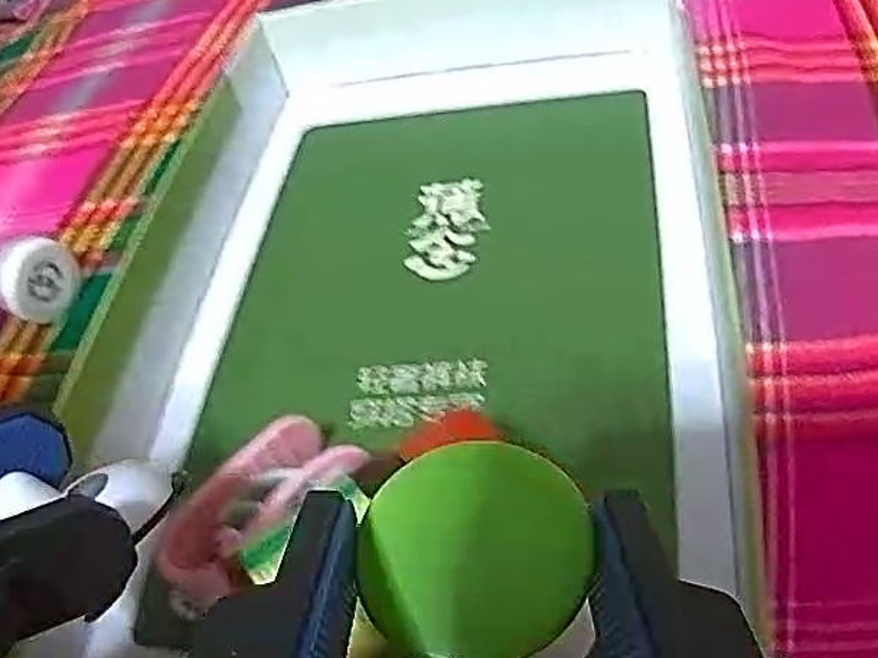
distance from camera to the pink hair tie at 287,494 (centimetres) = 17.6
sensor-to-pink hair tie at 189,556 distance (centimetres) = 17.3
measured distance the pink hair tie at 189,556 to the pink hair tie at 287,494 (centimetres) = 2.5
